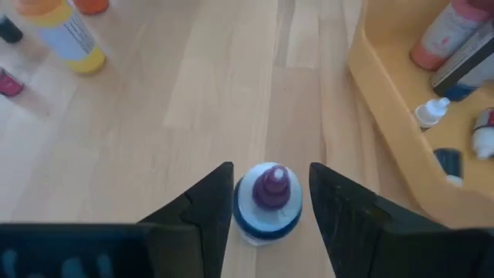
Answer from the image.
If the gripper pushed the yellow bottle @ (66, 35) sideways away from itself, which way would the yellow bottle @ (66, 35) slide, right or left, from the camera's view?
left

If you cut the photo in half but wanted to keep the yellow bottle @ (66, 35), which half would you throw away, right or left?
right

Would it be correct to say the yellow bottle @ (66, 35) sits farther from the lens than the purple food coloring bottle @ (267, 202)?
yes

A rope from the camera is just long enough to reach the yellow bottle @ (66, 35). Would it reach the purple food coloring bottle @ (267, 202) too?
yes

